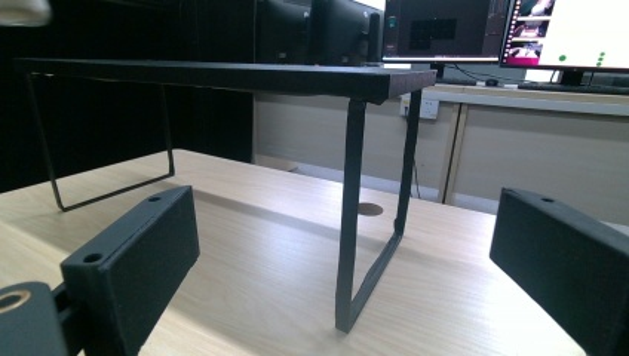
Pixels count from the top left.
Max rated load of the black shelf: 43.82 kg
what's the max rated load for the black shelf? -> 43.82 kg
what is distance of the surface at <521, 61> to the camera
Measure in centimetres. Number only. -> 112.0
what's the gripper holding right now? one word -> Nothing
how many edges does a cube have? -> 12 edges
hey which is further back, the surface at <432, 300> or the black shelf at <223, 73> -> surface at <432, 300>
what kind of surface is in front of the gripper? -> light wood-grain tabletop
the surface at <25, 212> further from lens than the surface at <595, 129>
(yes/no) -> no
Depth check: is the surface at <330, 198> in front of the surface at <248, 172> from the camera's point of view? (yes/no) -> yes
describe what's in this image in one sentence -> A low black shelf with thin metal legs stands on a light wood table between two black gripper fingers, with computer monitors in the background.
